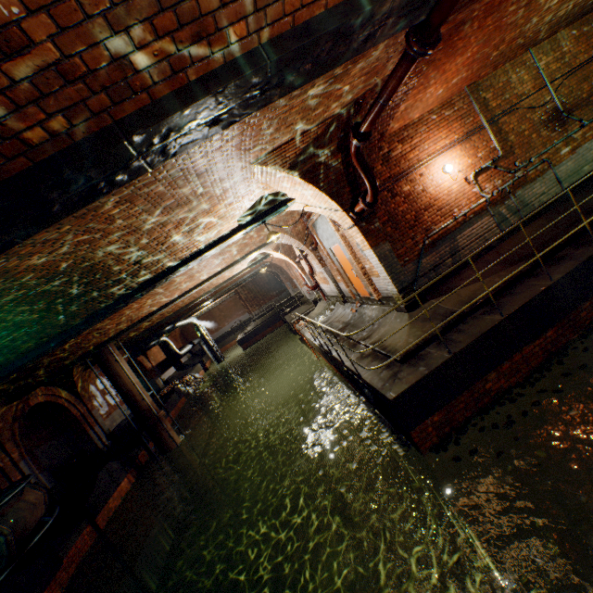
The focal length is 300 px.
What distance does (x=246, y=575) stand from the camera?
10398 mm

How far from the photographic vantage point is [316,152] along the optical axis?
5867 mm

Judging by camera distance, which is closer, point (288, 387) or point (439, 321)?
point (439, 321)

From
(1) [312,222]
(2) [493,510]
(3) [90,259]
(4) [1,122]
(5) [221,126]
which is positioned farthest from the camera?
(1) [312,222]

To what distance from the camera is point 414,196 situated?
304 inches

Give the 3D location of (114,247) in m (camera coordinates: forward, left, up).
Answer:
(5.02, 3.08, 0.82)

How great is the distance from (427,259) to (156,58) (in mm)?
7287

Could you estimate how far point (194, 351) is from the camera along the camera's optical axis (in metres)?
39.8

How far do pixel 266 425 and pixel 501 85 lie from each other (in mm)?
21142

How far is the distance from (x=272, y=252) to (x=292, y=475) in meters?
11.4

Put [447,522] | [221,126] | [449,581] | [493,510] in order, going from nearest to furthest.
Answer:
[221,126] → [493,510] → [449,581] → [447,522]

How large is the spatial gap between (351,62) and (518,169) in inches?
273

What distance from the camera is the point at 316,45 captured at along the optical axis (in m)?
2.46

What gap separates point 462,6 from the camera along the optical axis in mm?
4031

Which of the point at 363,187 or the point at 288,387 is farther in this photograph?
the point at 288,387

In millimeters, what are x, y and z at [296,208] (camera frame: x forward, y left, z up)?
(8109, -13, 2420)

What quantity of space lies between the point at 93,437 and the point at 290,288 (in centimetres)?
1797

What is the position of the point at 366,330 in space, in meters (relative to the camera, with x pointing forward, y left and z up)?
(8.91, -2.10, -1.02)

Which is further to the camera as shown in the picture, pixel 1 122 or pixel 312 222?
pixel 312 222

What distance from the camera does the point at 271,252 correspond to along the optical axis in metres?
16.9

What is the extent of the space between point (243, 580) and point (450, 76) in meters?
16.2

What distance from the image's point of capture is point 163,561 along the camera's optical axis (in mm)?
11805

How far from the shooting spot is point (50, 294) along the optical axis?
5.20 meters
